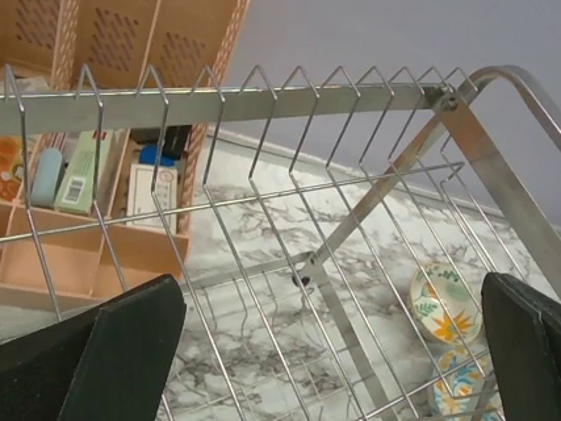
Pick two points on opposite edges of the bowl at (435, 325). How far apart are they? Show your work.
Real span: about 9.0 cm
Edges: (417, 320), (468, 291)
Span in the image = sqrt((468 - 417)^2 + (320 - 291)^2) = 59 px
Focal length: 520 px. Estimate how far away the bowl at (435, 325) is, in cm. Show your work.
Depth = focal length * real span / span in the image = 520 * 9.0 / 59 = 79.3 cm
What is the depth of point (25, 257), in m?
0.513
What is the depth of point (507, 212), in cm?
40.1
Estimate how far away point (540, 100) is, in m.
0.367
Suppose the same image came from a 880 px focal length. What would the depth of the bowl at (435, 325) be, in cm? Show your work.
Depth = focal length * real span / span in the image = 880 * 9.0 / 59 = 134.2 cm
